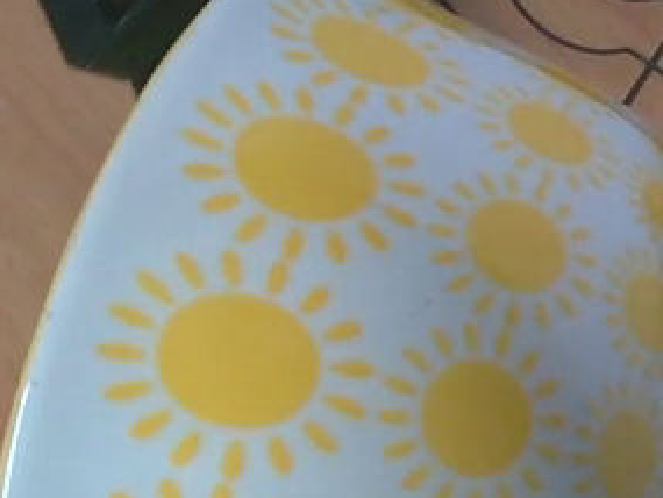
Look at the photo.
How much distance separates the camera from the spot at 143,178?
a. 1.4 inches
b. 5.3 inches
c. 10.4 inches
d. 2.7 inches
d.
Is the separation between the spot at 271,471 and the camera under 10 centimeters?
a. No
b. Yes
b.
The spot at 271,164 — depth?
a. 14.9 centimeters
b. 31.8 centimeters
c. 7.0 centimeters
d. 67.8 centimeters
c.
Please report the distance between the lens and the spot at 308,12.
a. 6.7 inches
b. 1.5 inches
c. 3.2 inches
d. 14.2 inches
c.
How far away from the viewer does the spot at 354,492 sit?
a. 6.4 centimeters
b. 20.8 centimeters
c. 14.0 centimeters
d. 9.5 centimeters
a.
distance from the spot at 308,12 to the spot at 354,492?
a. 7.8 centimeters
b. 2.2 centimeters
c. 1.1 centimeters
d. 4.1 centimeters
d.
